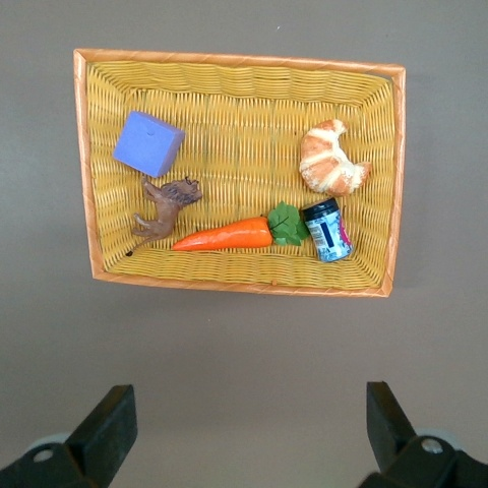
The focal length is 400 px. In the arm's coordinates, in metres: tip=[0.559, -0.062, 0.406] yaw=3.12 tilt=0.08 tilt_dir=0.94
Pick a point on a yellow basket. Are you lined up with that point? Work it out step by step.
Yellow basket: at (246, 109)
Spot straight below the gripper: (280, 240)
Error right in the picture ~ -0.046 m
Error up in the picture ~ 0.174 m
Picture right, in the arm's axes = (cos(yaw), sin(yaw)) = (cos(3.12), sin(3.12)) = (-1.000, 0.022)
Picture up, in the arm's axes = (-sin(yaw), cos(yaw)) = (-0.022, -1.000)
Move = error right * picture right + error up * picture up = -0.046 * (-1.000, 0.022) + 0.174 * (-0.022, -1.000) = (0.042, -0.175) m
Target = tip + move = (0.559, -0.062) + (0.042, -0.175) = (0.601, -0.237) m
Distance to move = sqrt(0.042**2 + (-0.175)**2) = 0.180 m
Lined up (within 0.02 m)? 0.180 >= 0.02, so no
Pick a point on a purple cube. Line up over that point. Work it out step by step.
Purple cube: at (148, 142)
Spot straight below the gripper: (280, 240)
Error right in the picture ~ -0.159 m
Error up in the picture ~ 0.127 m
Picture right, in the arm's axes = (cos(yaw), sin(yaw)) = (cos(3.12), sin(3.12)) = (-1.000, 0.022)
Picture up, in the arm's axes = (-sin(yaw), cos(yaw)) = (-0.022, -1.000)
Move = error right * picture right + error up * picture up = -0.159 * (-1.000, 0.022) + 0.127 * (-0.022, -1.000) = (0.156, -0.130) m
Target = tip + move = (0.559, -0.062) + (0.156, -0.130) = (0.715, -0.192) m
Distance to move = sqrt(0.156**2 + (-0.130)**2) = 0.203 m
Lined up before moving (within 0.02 m)? 0.203 >= 0.02, so no
